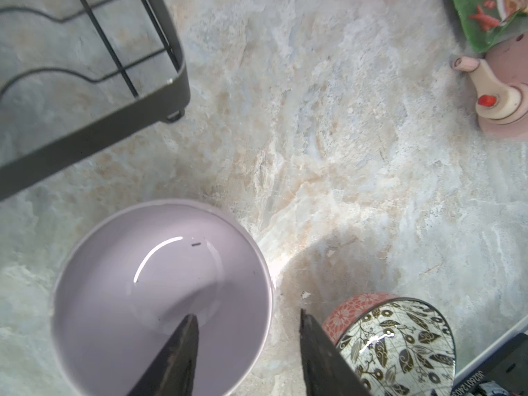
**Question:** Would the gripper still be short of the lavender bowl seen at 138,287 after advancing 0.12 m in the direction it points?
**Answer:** no

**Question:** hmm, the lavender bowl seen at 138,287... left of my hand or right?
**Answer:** left

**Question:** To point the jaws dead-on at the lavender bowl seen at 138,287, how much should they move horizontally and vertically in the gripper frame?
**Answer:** left 0.082 m and down 0.047 m

